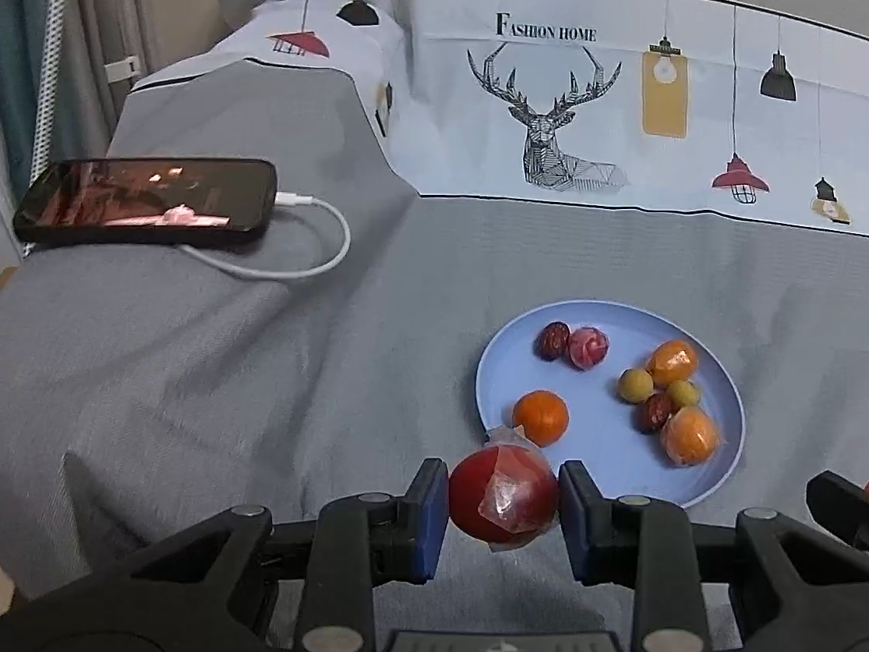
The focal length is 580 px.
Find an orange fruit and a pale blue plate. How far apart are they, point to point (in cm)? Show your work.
Orange fruit: pixel (542, 412), depth ≈ 39.1 cm
Pale blue plate: pixel (628, 461), depth ≈ 40.2 cm
Offset in the image plane ≈ 7.4 cm
Depth offset = 40.2 − 39.1 = 1.1 cm
Distance = √(offset in the image plane² + depth offset²) = √(7.4² + 1.1²) = 7.5 cm
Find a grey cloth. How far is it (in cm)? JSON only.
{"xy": [130, 395], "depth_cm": 20.3}
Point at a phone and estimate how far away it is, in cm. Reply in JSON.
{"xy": [152, 200], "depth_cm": 28.8}
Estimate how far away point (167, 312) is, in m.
0.254
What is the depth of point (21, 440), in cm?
16.8
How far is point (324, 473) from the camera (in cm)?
34.9
